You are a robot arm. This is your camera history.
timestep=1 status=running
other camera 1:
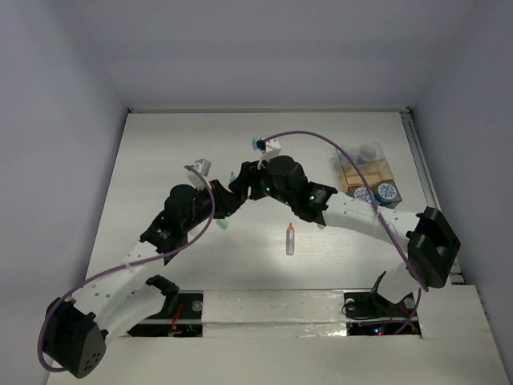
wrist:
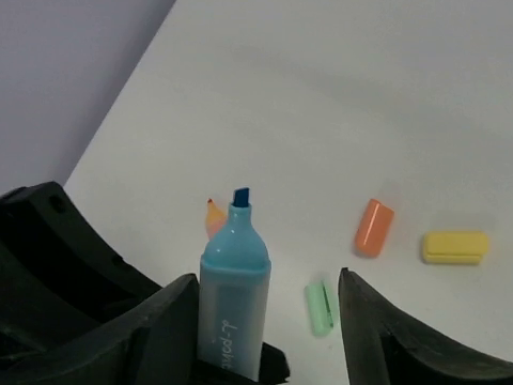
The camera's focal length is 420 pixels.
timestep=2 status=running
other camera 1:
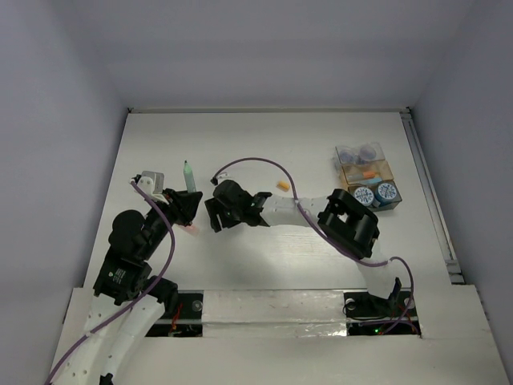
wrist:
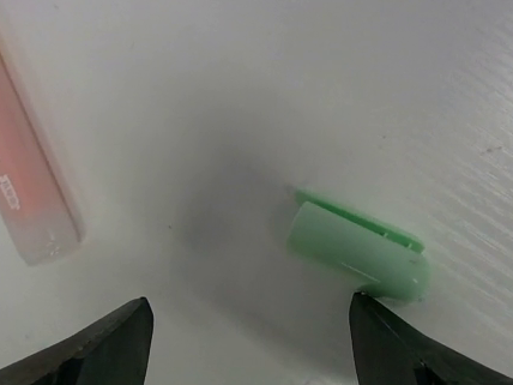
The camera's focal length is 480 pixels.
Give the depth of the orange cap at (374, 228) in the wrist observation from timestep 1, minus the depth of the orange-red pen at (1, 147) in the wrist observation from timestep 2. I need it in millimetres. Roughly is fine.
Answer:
165 millimetres.
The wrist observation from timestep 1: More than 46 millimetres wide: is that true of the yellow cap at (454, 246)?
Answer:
No.
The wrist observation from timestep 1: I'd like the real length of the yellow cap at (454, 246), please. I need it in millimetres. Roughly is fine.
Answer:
44 millimetres.
